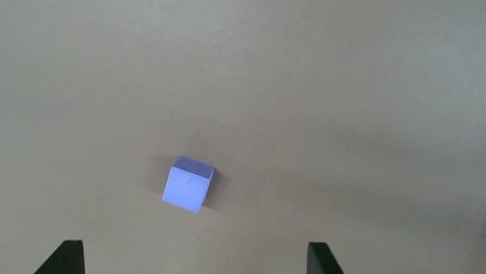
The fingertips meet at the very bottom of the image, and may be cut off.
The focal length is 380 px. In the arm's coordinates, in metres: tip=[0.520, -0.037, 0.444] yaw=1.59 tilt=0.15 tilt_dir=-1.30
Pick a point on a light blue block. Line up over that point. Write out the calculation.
Light blue block: at (191, 175)
Where the gripper would land: (253, 124)
Error right in the picture ≈ -0.090 m
Error up in the picture ≈ -0.070 m
Picture right, in the arm's axes = (cos(yaw), sin(yaw)) = (cos(1.59), sin(1.59)) = (-0.019, 1.000)
Picture up, in the arm's axes = (-sin(yaw), cos(yaw)) = (-1.000, -0.019)
Move = error right × picture right + error up × picture up = -0.090 × (-0.019, 1.000) + (-0.070) × (-1.000, -0.019) = (0.072, -0.089) m
New position = tip + move = (0.520, -0.037) + (0.072, -0.089) = (0.592, -0.126) m
Length of the move = √(0.072² + (-0.089)²) = 0.114 m
Lined up to begin with (within 0.02 m)? 0.114 ≥ 0.02, so no
